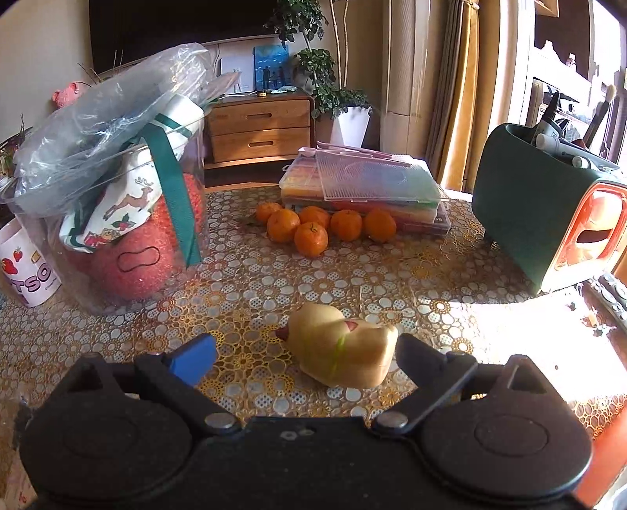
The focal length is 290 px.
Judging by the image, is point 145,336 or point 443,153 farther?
point 443,153

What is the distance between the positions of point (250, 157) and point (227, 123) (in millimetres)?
213

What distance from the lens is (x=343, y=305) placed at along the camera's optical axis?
246 mm

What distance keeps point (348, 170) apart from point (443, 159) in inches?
46.80

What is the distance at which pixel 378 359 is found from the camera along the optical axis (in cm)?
15.9

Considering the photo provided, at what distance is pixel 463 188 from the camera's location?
53.82 inches

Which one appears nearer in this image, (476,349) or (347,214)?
(476,349)

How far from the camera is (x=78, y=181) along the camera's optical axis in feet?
0.598

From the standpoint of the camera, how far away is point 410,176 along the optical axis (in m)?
0.333

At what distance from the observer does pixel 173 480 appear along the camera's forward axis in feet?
0.124

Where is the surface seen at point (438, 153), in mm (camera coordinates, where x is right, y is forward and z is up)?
(652, 1276, 567)

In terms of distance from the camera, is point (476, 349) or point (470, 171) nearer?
point (476, 349)

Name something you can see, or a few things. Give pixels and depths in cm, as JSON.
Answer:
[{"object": "yellow duck-like squishy toy", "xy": [341, 348], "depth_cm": 16.3}, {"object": "flat bead organiser box", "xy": [368, 192], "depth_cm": 30.4}]

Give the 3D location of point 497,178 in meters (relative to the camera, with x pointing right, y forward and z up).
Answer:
(0.197, 0.246, 0.093)

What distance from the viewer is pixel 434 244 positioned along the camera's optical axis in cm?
30.9

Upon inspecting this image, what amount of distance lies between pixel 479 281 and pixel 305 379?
20.1 centimetres

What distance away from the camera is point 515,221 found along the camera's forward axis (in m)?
0.233

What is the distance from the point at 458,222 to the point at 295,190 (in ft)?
0.708
